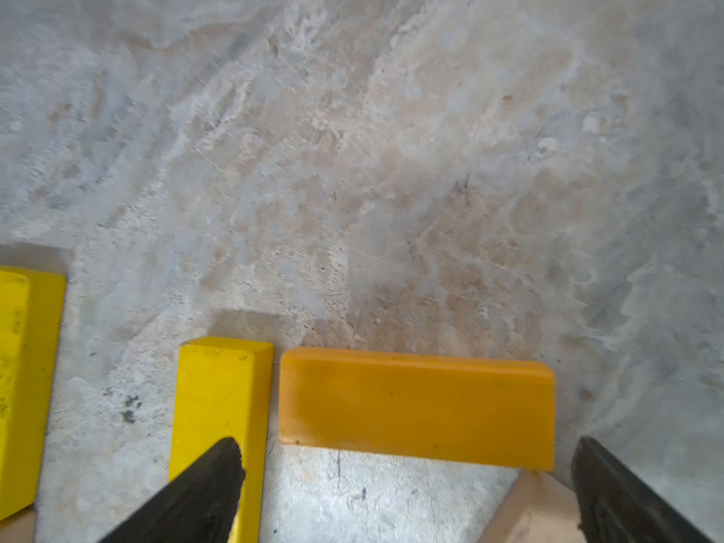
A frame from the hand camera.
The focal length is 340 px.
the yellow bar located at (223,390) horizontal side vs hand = left
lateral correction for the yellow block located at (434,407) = right
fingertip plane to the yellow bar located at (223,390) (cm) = 2.5
